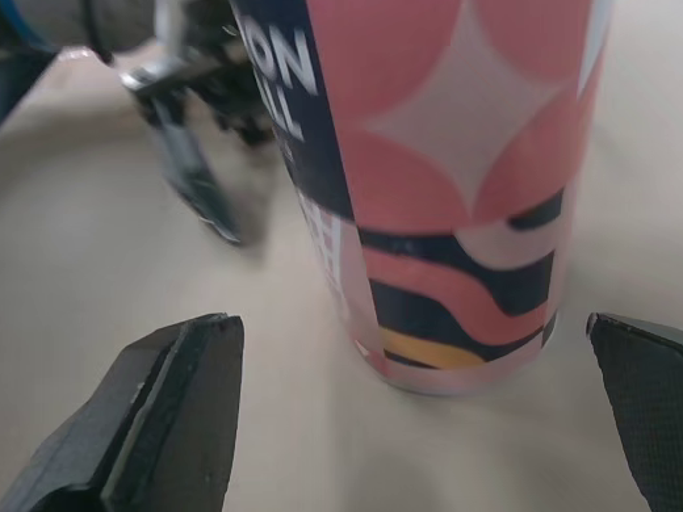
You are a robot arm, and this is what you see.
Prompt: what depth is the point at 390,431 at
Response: 5.3 inches

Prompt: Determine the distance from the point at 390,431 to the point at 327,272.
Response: 1.8 inches

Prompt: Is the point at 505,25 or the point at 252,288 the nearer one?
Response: the point at 505,25

